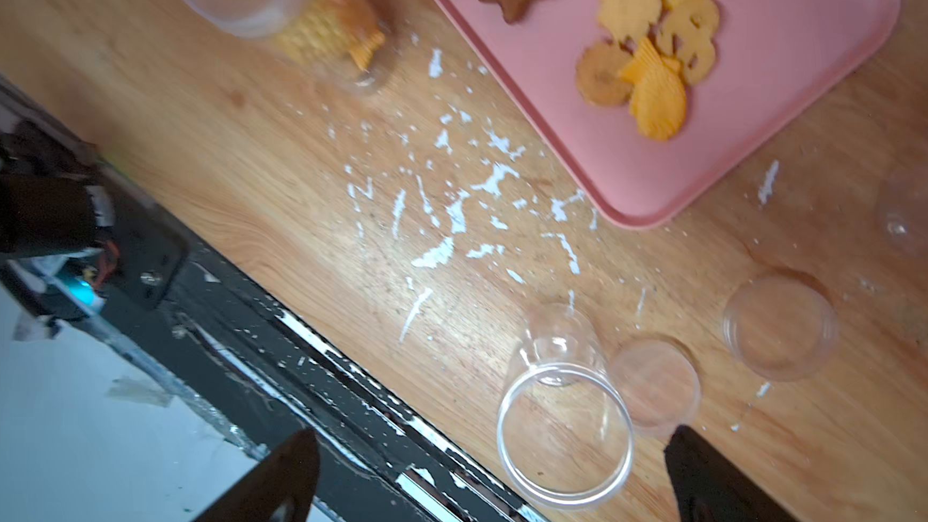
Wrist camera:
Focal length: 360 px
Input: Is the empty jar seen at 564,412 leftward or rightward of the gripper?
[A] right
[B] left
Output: A
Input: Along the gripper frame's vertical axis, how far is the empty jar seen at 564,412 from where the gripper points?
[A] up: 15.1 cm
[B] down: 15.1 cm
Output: B
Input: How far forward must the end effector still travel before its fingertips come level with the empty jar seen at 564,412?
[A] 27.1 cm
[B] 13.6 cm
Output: B
